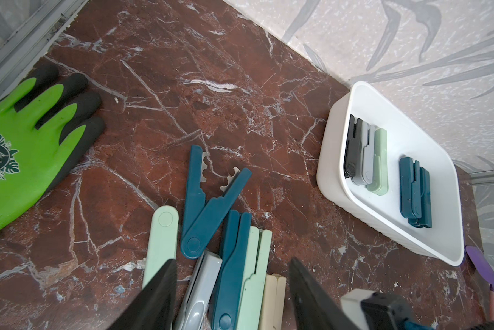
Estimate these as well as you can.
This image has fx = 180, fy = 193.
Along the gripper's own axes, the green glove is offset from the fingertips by 22.0 cm left, 2.0 cm up and 12.9 cm forward.
